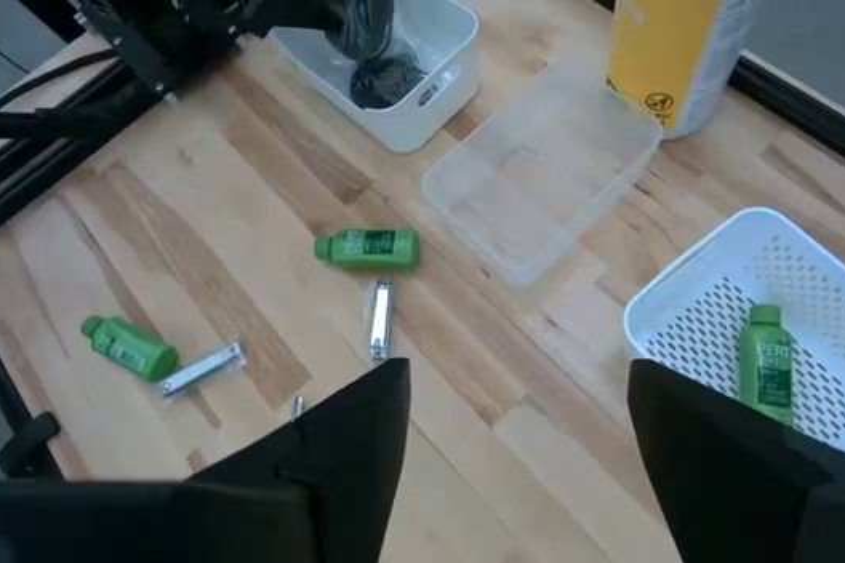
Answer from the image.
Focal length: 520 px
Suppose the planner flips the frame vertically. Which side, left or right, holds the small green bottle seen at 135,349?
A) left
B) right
A)
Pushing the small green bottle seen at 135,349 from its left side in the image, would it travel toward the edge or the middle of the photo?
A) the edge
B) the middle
B)
